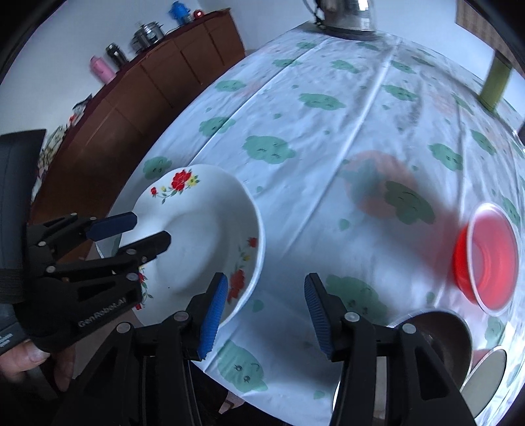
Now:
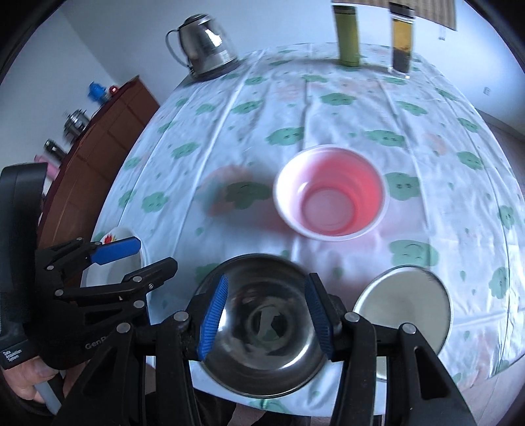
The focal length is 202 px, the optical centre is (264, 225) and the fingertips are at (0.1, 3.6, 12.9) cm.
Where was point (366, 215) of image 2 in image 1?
[494, 289]
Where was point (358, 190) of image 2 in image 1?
[495, 260]
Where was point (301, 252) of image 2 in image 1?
[441, 299]
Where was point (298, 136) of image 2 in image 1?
[457, 164]
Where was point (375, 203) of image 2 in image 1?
[507, 285]
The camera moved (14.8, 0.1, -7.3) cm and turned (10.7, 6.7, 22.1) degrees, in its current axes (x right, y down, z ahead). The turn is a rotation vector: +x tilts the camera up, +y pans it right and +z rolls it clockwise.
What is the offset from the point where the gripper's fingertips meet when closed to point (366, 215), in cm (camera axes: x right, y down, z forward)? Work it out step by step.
In image 1: (494, 289)
Lens distortion: too large to triangulate
Depth ≈ 19.4 cm
Right of the camera ≈ 10.7 cm
Down from the camera ≈ -1.0 cm
Offset = (right, down, depth) - fingertips = (10.7, -1.0, 19.4) - (0.1, 3.6, 12.9) = (10.6, -4.6, 6.5) cm
Is that point where the fingertips would close? no
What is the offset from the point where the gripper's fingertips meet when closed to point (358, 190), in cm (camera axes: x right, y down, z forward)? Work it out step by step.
In image 1: (495, 260)
Lens distortion: too large to triangulate
Depth ≈ 21.4 cm
Right of the camera ≈ 10.9 cm
Down from the camera ≈ -4.0 cm
Offset = (right, down, depth) - fingertips = (10.9, -4.0, 21.4) - (0.1, 3.6, 12.9) = (10.8, -7.6, 8.5) cm
Is that point where the fingertips would close? no
